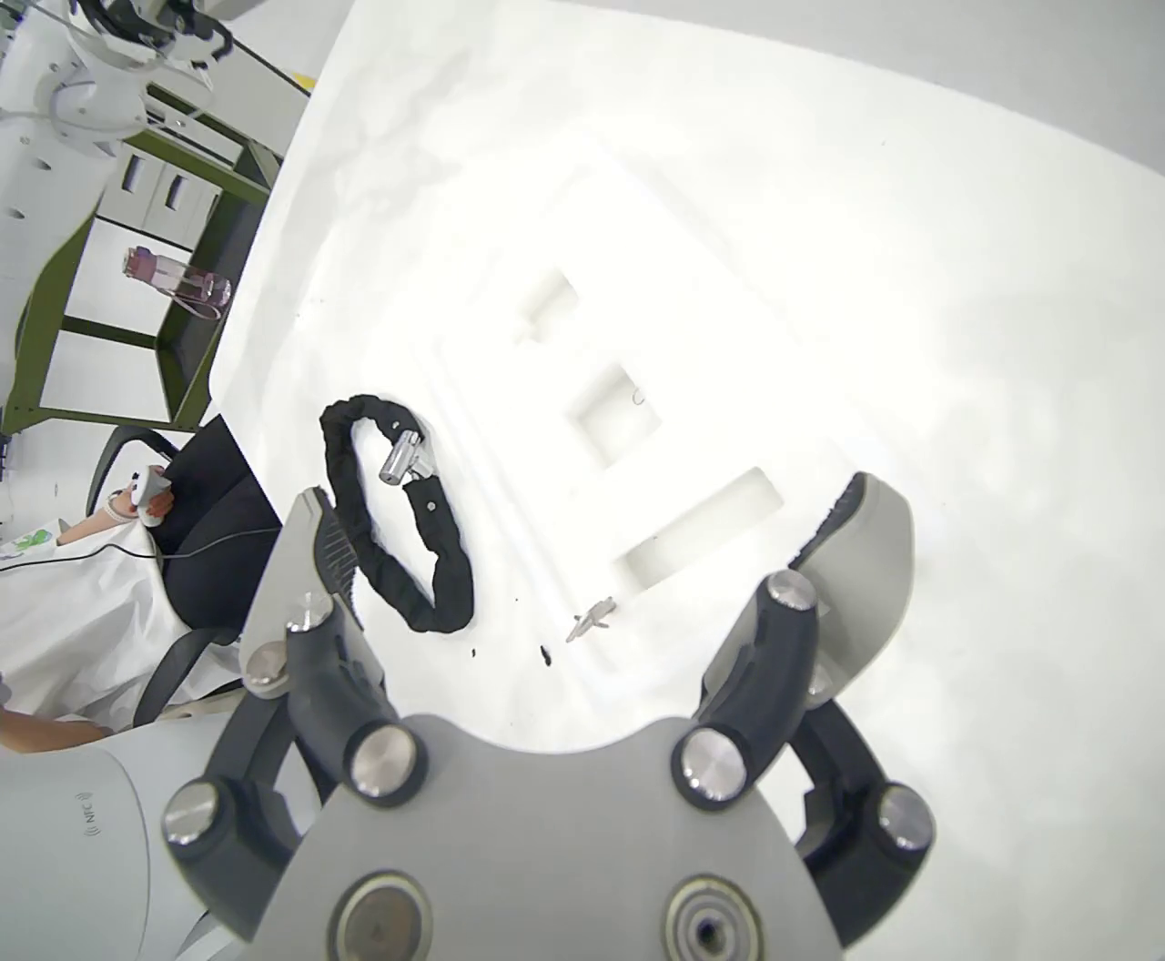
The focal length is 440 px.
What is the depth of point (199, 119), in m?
0.856
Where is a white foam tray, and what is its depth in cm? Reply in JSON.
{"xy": [692, 300], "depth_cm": 23.8}
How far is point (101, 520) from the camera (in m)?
0.743
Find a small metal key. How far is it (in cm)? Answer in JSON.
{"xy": [592, 618], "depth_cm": 30.6}
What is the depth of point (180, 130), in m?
0.865
